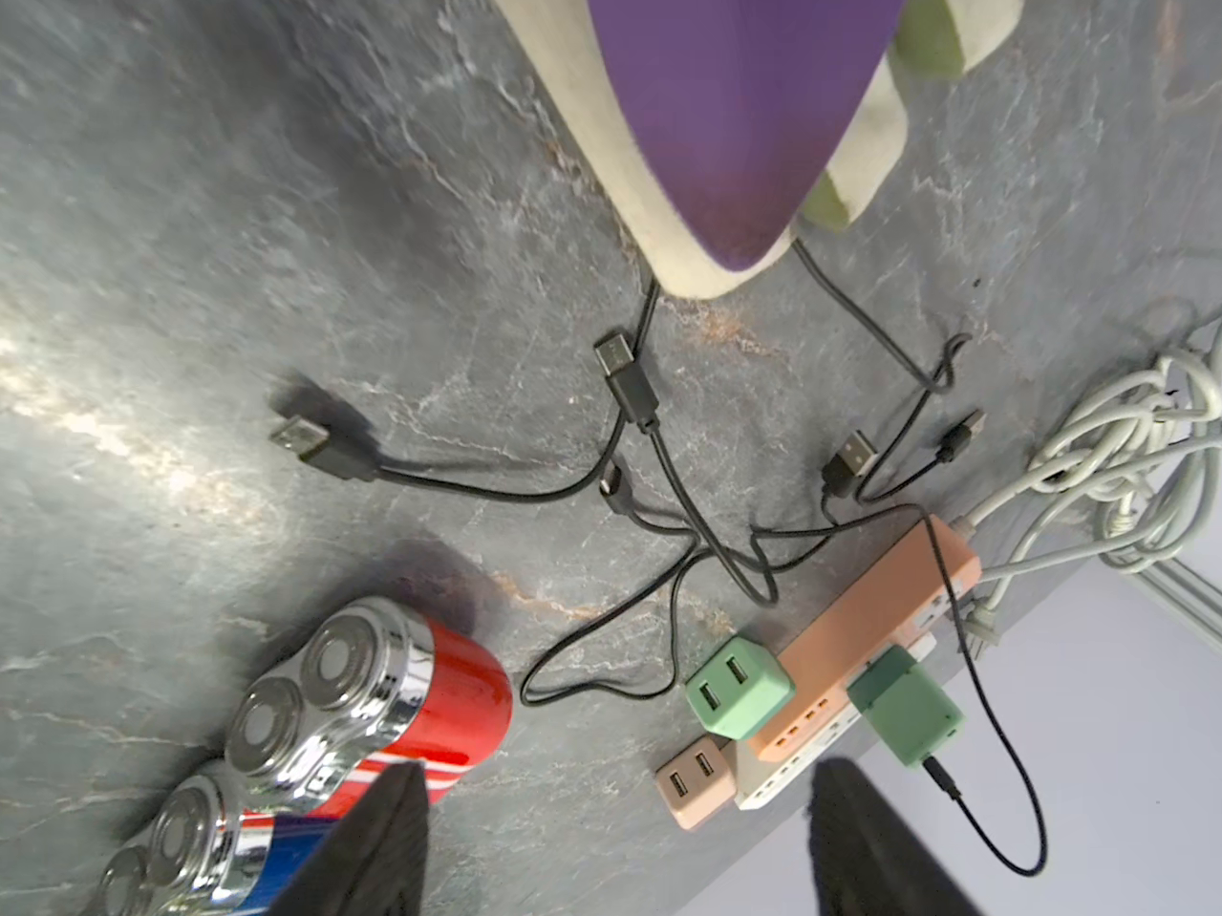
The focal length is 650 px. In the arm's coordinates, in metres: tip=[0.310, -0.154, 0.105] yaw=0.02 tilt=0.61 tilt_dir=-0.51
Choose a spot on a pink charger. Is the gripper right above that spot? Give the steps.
Pink charger: pixel (694, 779)
Going straight down, the gripper lands at: (407, 427)
Gap right in the image ≈ 0.096 m
Gap up in the image ≈ -0.289 m
Image right, in the arm's axes = (cos(yaw), sin(yaw)) = (cos(0.02), sin(0.02)) = (1.000, 0.020)
Image up, in the arm's axes = (-sin(yaw), cos(yaw)) = (-0.020, 1.000)
Move = gap right × image right + gap up × image up = 0.096 × (1.000, 0.020) + (-0.289) × (-0.020, 1.000) = (0.102, -0.287) m
Goal = tip + move = (0.310, -0.154) + (0.102, -0.287) = (0.412, -0.441) m
Distance to move = √(0.102² + (-0.287)²) = 0.305 m
Lined up (within 0.02 m)? 0.305 ≥ 0.02, so no
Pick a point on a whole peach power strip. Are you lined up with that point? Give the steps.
Whole peach power strip: pixel (861, 631)
Going straight down, the gripper lands at: (407, 427)
Gap right in the image ≈ 0.197 m
Gap up in the image ≈ -0.217 m
Image right, in the arm's axes = (cos(yaw), sin(yaw)) = (cos(0.02), sin(0.02)) = (1.000, 0.020)
Image up, in the arm's axes = (-sin(yaw), cos(yaw)) = (-0.020, 1.000)
Move = gap right × image right + gap up × image up = 0.197 × (1.000, 0.020) + (-0.217) × (-0.020, 1.000) = (0.201, -0.213) m
Goal = tip + move = (0.310, -0.154) + (0.201, -0.213) = (0.511, -0.367) m
Distance to move = √(0.201² + (-0.213)²) = 0.293 m
Lined up (within 0.02 m)? 0.293 ≥ 0.02, so no
